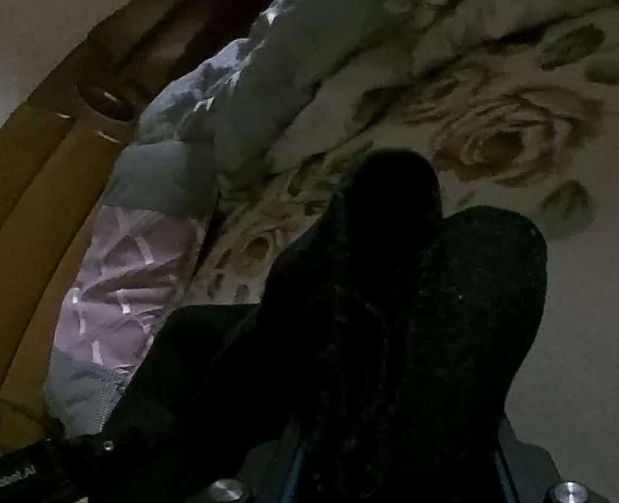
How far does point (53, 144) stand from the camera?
104.8cm

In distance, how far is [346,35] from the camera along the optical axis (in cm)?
52.7

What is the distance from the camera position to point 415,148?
17.86 inches

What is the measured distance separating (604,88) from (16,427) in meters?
1.152

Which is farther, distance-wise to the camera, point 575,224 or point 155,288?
point 155,288

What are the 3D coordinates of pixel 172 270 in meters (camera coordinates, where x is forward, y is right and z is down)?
(0.799, -0.245, 0.030)

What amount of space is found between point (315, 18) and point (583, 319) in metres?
0.494

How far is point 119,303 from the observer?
0.799 meters

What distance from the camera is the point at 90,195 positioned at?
1067mm

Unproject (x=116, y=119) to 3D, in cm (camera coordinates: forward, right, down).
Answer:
(116.2, -54.2, -36.3)

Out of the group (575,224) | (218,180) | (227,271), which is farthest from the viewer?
(218,180)

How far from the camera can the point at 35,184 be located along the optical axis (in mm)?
997

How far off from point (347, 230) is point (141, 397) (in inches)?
6.49

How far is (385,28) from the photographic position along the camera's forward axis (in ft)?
1.663

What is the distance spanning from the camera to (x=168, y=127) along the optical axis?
2.964 ft

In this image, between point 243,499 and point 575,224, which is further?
point 575,224

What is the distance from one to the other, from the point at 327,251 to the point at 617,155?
0.786 ft
